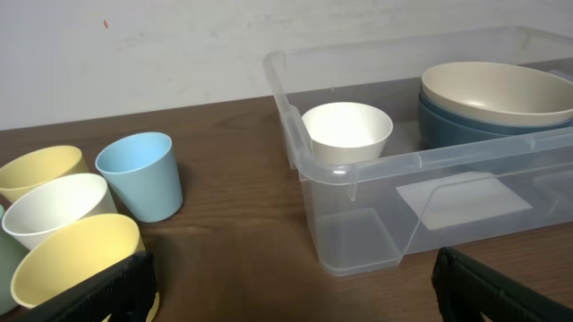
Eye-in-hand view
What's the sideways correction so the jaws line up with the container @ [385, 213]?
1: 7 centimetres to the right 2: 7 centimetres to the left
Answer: 1
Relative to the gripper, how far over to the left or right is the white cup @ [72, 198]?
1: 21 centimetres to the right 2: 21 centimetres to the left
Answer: 2
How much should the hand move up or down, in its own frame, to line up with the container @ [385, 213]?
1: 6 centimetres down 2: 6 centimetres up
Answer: 1
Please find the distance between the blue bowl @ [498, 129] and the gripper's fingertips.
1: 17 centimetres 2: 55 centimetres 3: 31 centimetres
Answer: 3
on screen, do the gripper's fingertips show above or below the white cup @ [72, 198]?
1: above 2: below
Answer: 2
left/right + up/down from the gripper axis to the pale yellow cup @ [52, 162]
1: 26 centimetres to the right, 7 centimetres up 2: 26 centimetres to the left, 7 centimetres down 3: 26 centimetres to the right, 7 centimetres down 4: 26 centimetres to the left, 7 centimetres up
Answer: 2
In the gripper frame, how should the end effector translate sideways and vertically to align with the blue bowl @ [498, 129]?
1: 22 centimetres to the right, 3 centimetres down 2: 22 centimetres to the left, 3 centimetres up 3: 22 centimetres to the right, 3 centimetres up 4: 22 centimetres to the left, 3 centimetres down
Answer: 1
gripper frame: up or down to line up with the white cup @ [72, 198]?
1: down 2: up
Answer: 1
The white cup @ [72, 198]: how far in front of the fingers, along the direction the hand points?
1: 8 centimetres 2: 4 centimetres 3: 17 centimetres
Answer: 3
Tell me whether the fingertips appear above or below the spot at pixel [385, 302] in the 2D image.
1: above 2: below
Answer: 1
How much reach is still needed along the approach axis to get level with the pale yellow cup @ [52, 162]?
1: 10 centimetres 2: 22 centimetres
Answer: 2
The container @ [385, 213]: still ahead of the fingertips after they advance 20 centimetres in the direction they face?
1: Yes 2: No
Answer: 2
